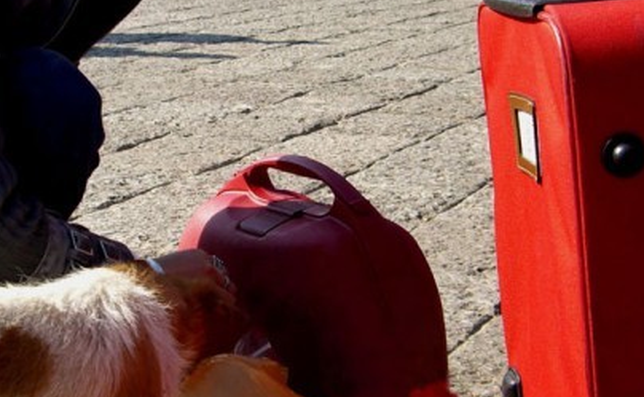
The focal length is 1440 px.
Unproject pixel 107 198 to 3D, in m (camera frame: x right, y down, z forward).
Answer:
(-0.67, 0.00, 4.45)

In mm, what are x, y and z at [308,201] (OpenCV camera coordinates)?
(-25, 6, 2662)

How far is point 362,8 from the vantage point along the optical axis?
1043cm

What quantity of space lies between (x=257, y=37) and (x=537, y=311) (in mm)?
6724

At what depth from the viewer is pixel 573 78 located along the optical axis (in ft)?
5.53

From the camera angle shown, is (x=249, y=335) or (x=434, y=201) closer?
(x=249, y=335)

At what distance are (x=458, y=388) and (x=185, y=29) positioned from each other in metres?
6.36

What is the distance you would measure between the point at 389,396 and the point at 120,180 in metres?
2.43

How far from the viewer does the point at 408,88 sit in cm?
663

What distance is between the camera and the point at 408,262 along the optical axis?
257 centimetres

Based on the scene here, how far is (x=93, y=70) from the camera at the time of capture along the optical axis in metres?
7.15

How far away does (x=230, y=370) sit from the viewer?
7.59ft

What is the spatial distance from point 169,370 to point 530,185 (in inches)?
24.1

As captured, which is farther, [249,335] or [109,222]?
[109,222]

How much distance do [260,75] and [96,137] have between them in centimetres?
468

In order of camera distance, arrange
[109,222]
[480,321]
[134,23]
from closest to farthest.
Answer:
[480,321], [109,222], [134,23]

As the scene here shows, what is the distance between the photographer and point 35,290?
6.64ft

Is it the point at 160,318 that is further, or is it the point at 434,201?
the point at 434,201

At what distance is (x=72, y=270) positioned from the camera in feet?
7.23

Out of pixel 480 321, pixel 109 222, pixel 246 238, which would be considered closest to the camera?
pixel 246 238

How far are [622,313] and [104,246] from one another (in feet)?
3.32

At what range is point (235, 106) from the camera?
240 inches

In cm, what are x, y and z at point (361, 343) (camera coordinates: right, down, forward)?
(7, 25, 246)
